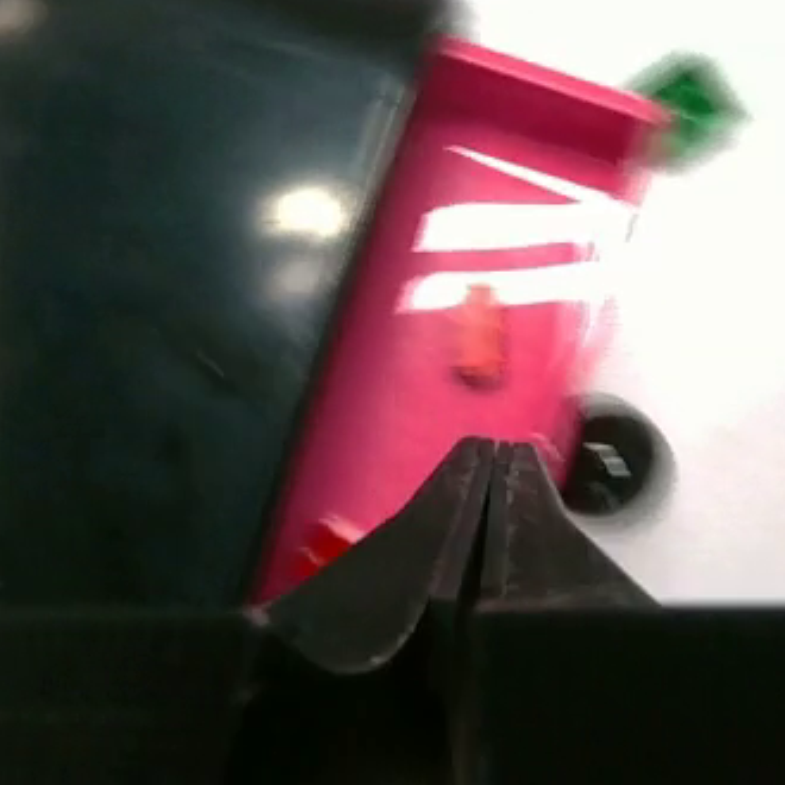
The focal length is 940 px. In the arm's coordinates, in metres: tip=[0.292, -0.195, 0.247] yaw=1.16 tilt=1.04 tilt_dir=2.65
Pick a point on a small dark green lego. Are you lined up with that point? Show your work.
Small dark green lego: at (686, 84)
Going straight down, the gripper lands at: (447, 481)
Error right in the picture ~ 0.097 m
Error up in the picture ~ 0.166 m
Picture right, in the arm's axes = (cos(yaw), sin(yaw)) = (cos(1.16), sin(1.16)) = (0.399, 0.917)
Picture up, in the arm's axes = (-sin(yaw), cos(yaw)) = (-0.917, 0.399)
Move = error right * picture right + error up * picture up = 0.097 * (0.399, 0.917) + 0.166 * (-0.917, 0.399) = (-0.114, 0.155) m
Goal = tip + move = (0.292, -0.195) + (-0.114, 0.155) = (0.178, -0.040) m
Distance to move = sqrt((-0.114)**2 + 0.155**2) = 0.192 m
Lined up (within 0.02 m)? 0.192 >= 0.02, so no
